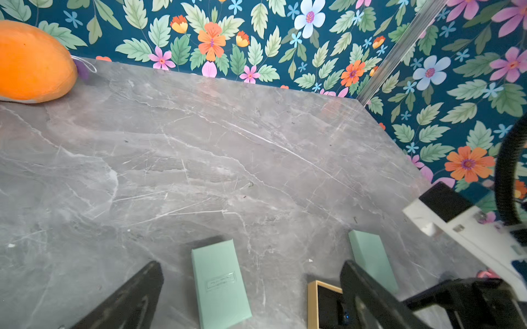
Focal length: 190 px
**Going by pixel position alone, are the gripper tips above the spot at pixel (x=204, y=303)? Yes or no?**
Yes.

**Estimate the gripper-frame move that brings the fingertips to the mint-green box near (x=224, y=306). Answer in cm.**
3.2 left, 12.1 down and 4.7 forward

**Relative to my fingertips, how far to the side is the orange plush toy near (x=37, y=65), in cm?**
31.3 left

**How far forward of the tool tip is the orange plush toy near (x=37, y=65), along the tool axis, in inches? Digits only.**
9.3

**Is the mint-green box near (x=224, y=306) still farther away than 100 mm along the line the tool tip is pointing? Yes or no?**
No.

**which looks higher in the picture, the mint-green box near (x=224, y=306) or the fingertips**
The fingertips.

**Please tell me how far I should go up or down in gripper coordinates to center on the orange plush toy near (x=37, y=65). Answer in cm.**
8.8 up

